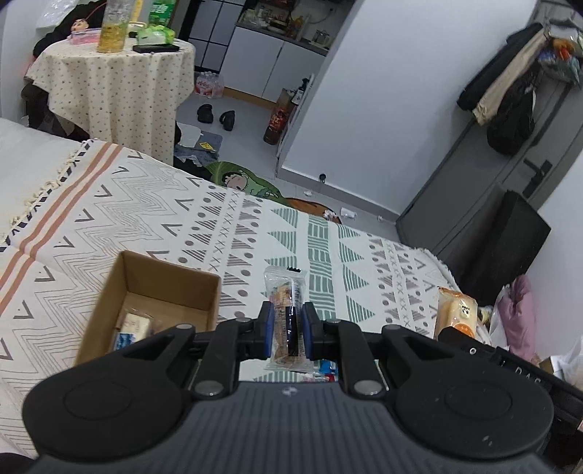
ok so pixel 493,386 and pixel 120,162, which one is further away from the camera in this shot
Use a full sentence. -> From the camera's viewpoint, the farther of pixel 493,386 and pixel 120,162 is pixel 120,162.
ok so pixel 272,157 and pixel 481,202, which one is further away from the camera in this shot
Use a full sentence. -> From the camera's viewpoint, the farther of pixel 272,157 and pixel 481,202 is pixel 272,157.
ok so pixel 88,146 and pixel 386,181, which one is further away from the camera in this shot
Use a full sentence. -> From the camera's viewpoint, the farther of pixel 88,146 and pixel 386,181 is pixel 386,181.
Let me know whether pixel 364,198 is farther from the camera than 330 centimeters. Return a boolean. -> false
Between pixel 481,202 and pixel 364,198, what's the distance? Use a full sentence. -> The 3D distance between pixel 481,202 and pixel 364,198 comes to 79.9 centimeters.
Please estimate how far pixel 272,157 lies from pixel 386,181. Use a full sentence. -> The real-world distance between pixel 272,157 and pixel 386,181 is approximately 79.8 centimeters.
